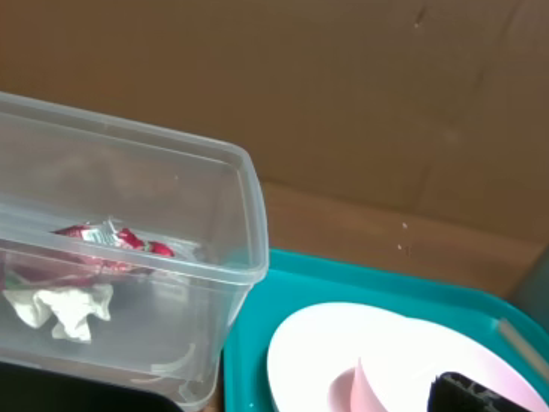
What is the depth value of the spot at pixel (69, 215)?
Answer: 16.2 in.
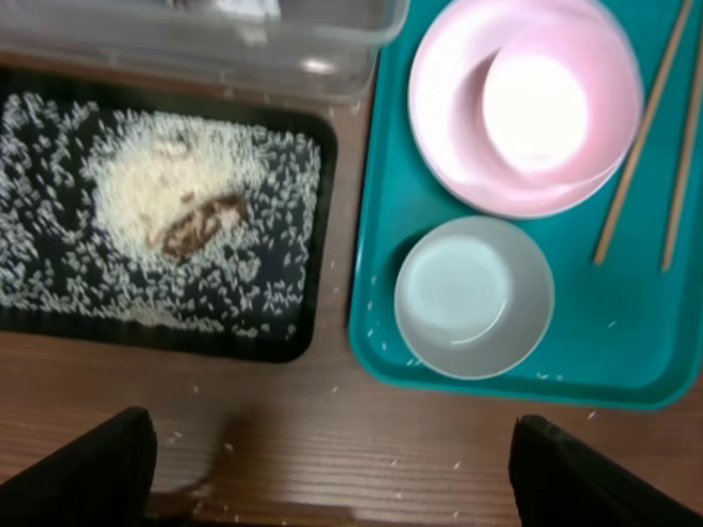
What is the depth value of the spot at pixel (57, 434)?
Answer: 14.7 in.
